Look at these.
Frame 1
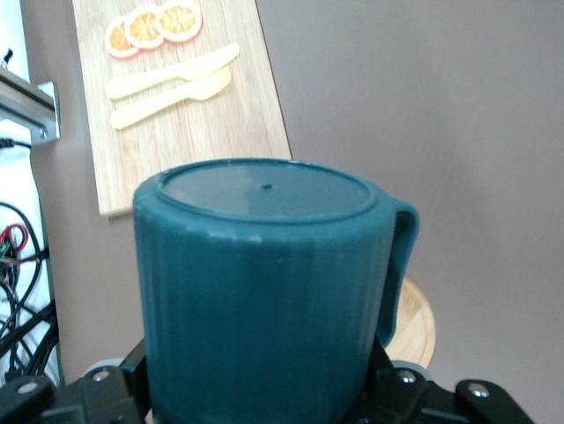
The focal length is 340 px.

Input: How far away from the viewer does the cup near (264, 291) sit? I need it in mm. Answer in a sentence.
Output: The camera is 81 millimeters from the cup near (264, 291).
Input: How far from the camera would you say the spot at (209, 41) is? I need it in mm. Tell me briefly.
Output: About 422 millimeters.
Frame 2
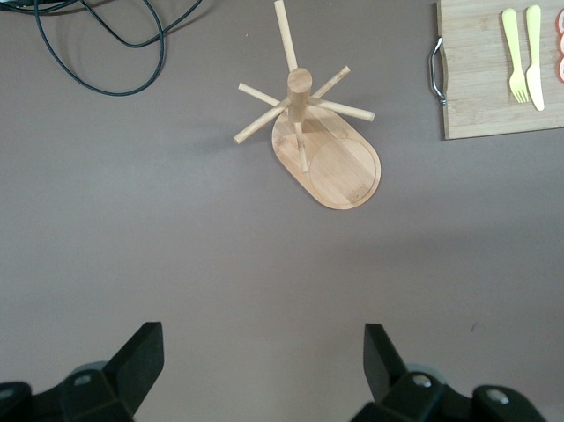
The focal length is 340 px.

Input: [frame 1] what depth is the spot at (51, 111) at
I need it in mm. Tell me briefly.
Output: Around 436 millimeters.
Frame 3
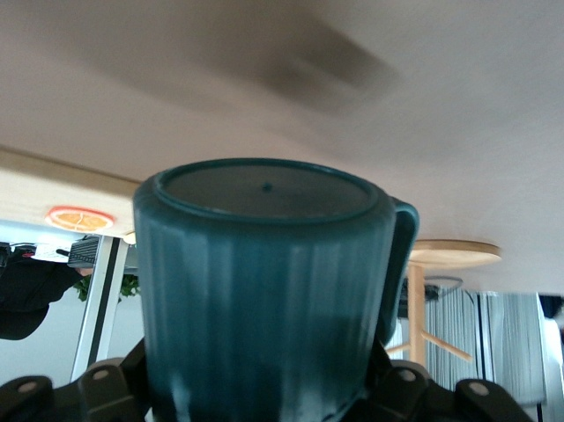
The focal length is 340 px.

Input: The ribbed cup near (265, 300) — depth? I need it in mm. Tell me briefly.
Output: Around 78 millimeters.
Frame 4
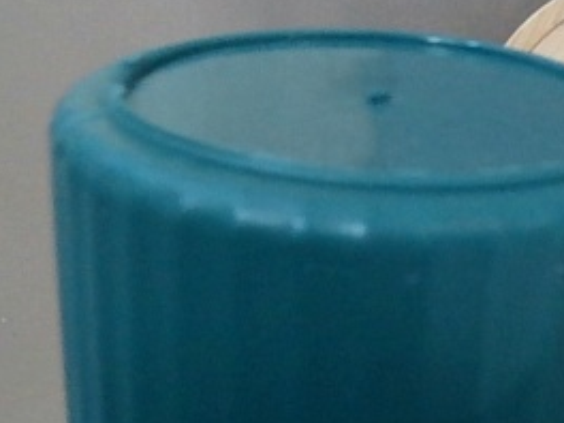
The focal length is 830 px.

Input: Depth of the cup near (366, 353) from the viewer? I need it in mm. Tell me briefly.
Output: Close to 81 millimeters.
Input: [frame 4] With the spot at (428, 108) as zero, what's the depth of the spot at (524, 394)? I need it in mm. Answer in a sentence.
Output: Depth difference is -20 millimeters.
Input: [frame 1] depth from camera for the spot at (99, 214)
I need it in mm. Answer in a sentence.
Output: Its depth is about 427 millimeters.
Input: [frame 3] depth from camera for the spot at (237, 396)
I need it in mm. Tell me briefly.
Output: Around 86 millimeters.
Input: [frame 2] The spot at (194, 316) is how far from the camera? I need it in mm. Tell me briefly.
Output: Around 657 millimeters.
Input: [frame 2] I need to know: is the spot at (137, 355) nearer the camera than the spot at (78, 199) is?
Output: Yes.
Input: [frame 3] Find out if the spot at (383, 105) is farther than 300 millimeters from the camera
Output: No.
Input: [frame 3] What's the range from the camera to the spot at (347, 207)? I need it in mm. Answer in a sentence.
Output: Its depth is about 89 millimeters.
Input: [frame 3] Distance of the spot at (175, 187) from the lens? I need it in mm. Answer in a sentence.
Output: It's roughly 93 millimeters from the lens.
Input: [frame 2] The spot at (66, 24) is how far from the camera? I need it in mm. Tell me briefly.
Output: 608 millimeters from the camera.
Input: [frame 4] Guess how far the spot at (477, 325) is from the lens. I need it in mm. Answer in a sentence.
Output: It's 80 millimeters away.
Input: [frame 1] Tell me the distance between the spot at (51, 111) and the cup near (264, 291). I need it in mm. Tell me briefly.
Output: Best guess: 487 millimeters.
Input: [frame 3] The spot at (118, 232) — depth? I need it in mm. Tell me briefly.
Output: Depth: 413 millimeters.
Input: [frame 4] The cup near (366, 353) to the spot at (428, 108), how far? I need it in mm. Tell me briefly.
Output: Approximately 38 millimeters.
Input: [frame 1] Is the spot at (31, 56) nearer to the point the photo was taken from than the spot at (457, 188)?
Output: No.
